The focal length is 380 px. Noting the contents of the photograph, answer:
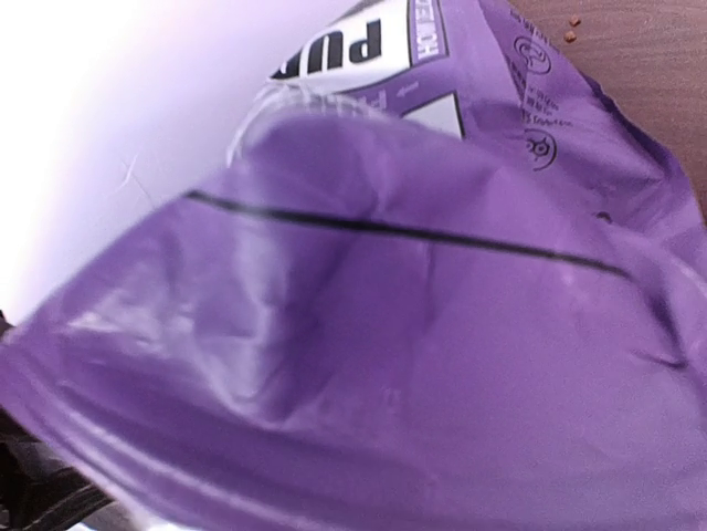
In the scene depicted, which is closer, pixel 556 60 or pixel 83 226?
pixel 556 60

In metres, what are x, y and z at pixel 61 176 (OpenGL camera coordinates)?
(-0.346, 0.100, -0.333)

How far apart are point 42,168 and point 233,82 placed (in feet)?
0.848

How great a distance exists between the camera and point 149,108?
36.9cm

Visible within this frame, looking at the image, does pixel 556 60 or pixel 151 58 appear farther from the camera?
pixel 151 58

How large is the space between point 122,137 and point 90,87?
0.076 m

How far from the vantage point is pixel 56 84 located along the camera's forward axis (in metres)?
0.299

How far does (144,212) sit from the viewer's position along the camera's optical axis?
1.304ft

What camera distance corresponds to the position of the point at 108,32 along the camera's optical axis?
0.314 meters

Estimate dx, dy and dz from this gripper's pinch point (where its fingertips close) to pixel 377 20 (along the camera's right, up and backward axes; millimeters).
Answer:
(5, 141, -23)

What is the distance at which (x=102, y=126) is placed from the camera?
1.132 ft

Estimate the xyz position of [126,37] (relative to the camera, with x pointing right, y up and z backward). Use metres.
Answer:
(-0.274, 0.266, -0.327)

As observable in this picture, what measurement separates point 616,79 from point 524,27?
8.4 centimetres

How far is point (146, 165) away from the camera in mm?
386

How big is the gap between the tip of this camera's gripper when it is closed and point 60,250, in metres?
0.450

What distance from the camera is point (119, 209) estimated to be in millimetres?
383

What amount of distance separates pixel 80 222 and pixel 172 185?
0.415ft

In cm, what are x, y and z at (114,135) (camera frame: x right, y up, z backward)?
(-28.5, 14.8, -35.6)

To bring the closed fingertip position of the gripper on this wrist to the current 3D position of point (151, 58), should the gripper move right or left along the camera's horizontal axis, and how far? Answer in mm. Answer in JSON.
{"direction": "left", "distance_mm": 247}

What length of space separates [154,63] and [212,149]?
0.440 ft

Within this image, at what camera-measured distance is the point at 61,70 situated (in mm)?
297

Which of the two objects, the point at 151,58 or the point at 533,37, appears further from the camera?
the point at 151,58

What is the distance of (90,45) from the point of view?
0.307 meters

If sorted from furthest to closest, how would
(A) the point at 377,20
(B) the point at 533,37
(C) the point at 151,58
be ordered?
(C) the point at 151,58, (B) the point at 533,37, (A) the point at 377,20

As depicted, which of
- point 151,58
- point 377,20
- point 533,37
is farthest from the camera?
point 151,58

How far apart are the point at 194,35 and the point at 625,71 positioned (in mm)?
445
